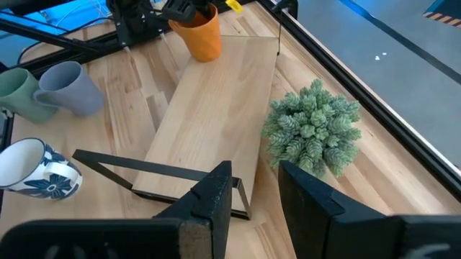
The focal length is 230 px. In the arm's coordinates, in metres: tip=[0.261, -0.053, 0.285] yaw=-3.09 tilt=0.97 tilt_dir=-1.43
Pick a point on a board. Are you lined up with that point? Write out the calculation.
Board: at (208, 122)
Spot straight below the gripper: (268, 253)
Gap right in the image ≈ -0.094 m
Gap up in the image ≈ 0.214 m
Image right, in the arm's axes = (cos(yaw), sin(yaw)) = (cos(-3.09), sin(-3.09)) = (-0.999, -0.052)
Image up, in the arm's axes = (-sin(yaw), cos(yaw)) = (0.052, -0.999)
Move = gap right × image right + gap up × image up = -0.094 × (-0.999, -0.052) + 0.214 × (0.052, -0.999) = (0.105, -0.209) m
Target = tip + move = (0.261, -0.053) + (0.105, -0.209) = (0.366, -0.262) m
Distance to move = √(0.105² + (-0.209)²) = 0.234 m
Lined up (within 0.02 m)? 0.234 ≥ 0.02, so no
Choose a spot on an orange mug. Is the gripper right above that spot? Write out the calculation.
Orange mug: at (201, 33)
Spot straight below the gripper: (268, 253)
Gap right in the image ≈ -0.100 m
Gap up in the image ≈ 0.373 m
Image right, in the arm's axes = (cos(yaw), sin(yaw)) = (cos(-3.09), sin(-3.09)) = (-0.999, -0.052)
Image up, in the arm's axes = (-sin(yaw), cos(yaw)) = (0.052, -0.999)
Move = gap right × image right + gap up × image up = -0.100 × (-0.999, -0.052) + 0.373 × (0.052, -0.999) = (0.119, -0.367) m
Target = tip + move = (0.261, -0.053) + (0.119, -0.367) = (0.380, -0.420) m
Distance to move = √(0.119² + (-0.367)²) = 0.386 m
Lined up (within 0.02 m)? 0.386 ≥ 0.02, so no
